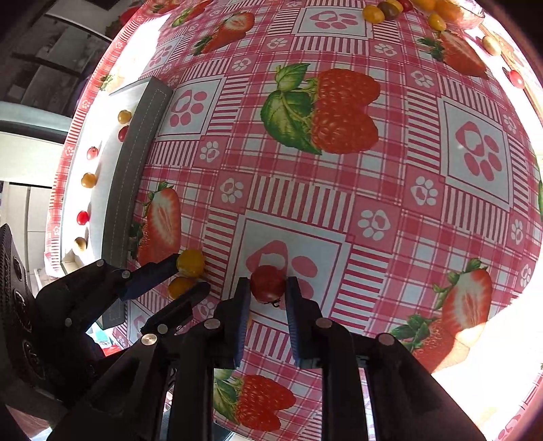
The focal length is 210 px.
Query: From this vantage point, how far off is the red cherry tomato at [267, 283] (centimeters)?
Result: 11.4 cm
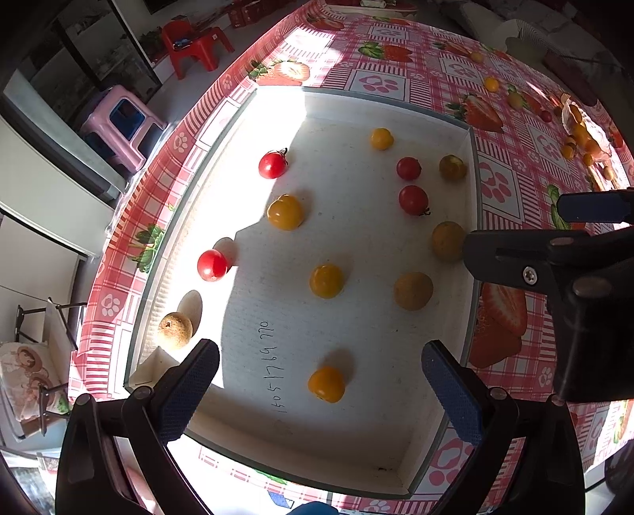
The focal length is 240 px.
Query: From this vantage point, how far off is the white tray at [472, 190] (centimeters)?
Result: 15.1 cm
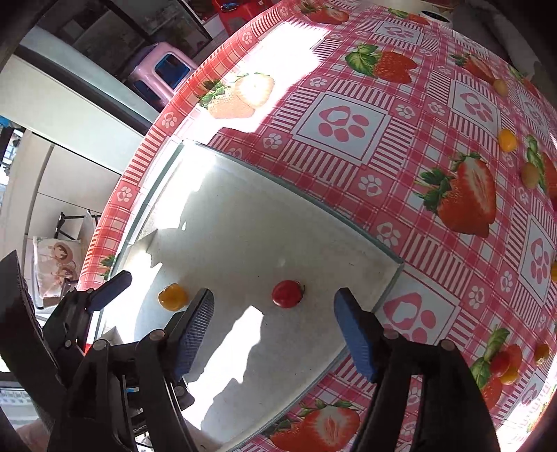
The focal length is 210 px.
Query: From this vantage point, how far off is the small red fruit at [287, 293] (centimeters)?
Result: 13.8 cm
